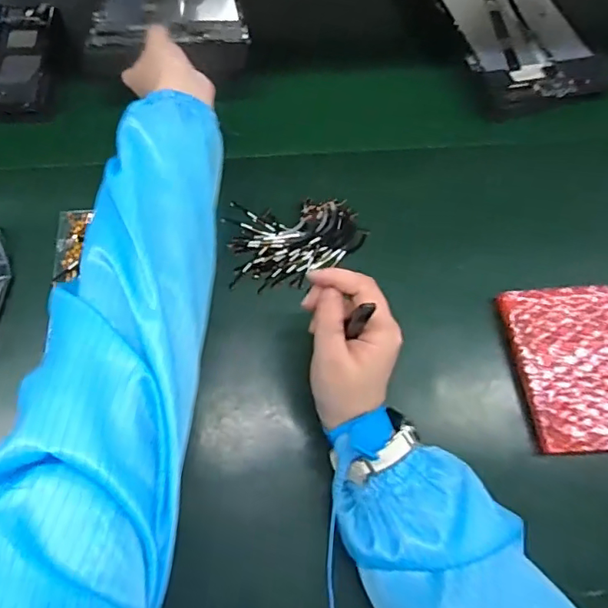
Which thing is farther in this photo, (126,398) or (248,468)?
(248,468)

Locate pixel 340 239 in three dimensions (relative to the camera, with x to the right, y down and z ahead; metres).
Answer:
(0.029, -0.065, 0.473)

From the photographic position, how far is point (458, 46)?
1.911 ft

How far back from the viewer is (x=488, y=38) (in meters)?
0.59

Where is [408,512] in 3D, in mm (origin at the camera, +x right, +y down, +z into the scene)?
(59, 123, 361)

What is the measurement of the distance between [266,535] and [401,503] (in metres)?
0.11

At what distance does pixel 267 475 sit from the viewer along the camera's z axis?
420 millimetres

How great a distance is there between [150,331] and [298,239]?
234 millimetres

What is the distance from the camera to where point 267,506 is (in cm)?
41.7

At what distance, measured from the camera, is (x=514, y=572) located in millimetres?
367

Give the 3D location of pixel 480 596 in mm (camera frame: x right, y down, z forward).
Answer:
(96, 164, 354)

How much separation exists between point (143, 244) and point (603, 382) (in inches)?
15.01

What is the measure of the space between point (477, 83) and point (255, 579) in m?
0.53

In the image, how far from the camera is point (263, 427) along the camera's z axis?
1.401 feet

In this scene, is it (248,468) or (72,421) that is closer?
(72,421)

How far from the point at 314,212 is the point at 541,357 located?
0.22 meters

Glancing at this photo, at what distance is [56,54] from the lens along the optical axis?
1.543 ft

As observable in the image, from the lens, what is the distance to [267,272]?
1.501ft

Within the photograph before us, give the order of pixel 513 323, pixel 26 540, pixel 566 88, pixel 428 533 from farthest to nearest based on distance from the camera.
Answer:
1. pixel 566 88
2. pixel 513 323
3. pixel 428 533
4. pixel 26 540

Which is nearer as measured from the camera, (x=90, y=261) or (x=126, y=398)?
(x=126, y=398)

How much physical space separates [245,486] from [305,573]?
0.07 metres

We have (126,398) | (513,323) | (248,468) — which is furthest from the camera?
(513,323)

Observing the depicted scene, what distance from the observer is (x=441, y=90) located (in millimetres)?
601
